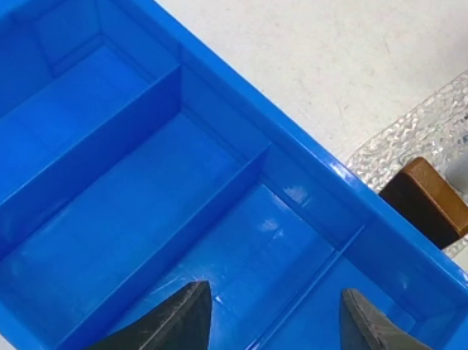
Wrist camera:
how much distance between gripper fingers and the brown block
Answer in cm. Leave out the unit.
Answer: 20.2
